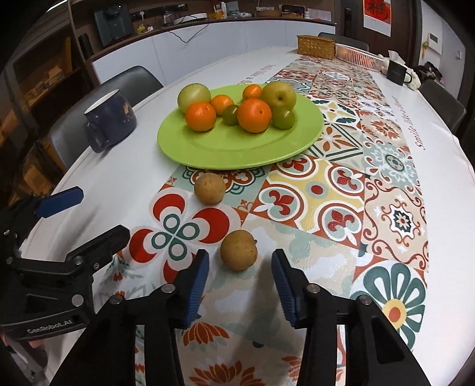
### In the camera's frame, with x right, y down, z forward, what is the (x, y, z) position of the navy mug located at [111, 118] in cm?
(-21.4, -14.3, 22.3)

